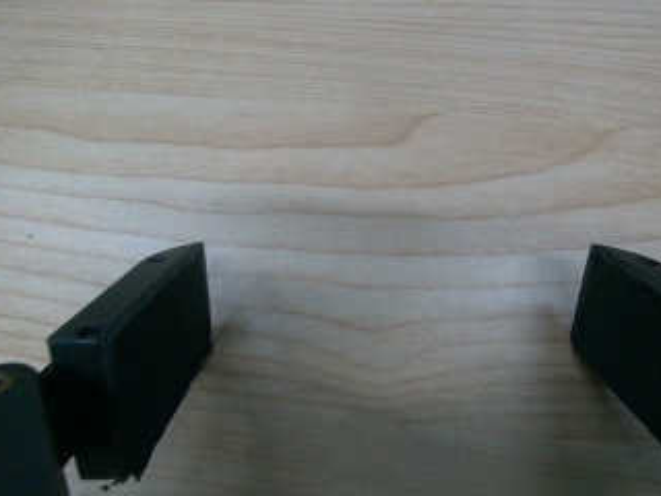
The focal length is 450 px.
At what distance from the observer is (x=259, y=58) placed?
0.145 m

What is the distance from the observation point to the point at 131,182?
124 millimetres

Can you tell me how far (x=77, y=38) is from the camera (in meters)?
0.153

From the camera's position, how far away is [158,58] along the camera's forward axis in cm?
14.7

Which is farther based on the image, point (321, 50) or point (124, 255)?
point (321, 50)

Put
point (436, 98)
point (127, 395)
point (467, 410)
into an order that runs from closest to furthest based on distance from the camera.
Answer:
point (127, 395)
point (467, 410)
point (436, 98)

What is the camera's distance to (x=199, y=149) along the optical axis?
5.06 inches

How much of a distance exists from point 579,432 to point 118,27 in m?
0.179

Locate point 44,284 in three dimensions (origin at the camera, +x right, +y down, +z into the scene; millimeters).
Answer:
(-69, 9, 111)

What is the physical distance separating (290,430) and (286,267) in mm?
37

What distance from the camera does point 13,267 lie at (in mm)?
113

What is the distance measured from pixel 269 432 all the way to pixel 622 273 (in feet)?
0.240

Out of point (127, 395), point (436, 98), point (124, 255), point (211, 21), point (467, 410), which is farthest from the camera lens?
point (211, 21)

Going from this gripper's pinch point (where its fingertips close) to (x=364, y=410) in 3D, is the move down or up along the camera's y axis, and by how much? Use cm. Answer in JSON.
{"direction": "down", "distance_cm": 2.8}

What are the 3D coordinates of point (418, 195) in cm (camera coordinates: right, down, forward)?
(2.3, -1.4, 11.9)

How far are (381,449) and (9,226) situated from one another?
0.356ft

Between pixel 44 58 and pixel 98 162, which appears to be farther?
pixel 44 58

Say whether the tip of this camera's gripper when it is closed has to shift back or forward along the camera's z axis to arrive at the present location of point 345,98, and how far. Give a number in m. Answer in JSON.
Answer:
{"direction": "forward", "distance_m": 0.024}

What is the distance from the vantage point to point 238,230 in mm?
116

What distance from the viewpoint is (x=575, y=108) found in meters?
0.130

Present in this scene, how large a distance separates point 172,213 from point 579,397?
0.106 m

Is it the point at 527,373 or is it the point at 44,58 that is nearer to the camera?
the point at 527,373

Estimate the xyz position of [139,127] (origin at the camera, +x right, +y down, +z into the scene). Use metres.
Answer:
(-0.056, -0.035, 0.133)

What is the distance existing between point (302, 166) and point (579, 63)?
3.75 inches

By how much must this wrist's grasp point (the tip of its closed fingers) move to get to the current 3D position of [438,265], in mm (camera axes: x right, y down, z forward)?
(14, -2, -3)

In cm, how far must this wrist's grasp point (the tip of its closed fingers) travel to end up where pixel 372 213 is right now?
1.6

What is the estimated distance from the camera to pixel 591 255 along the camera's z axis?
0.082 meters
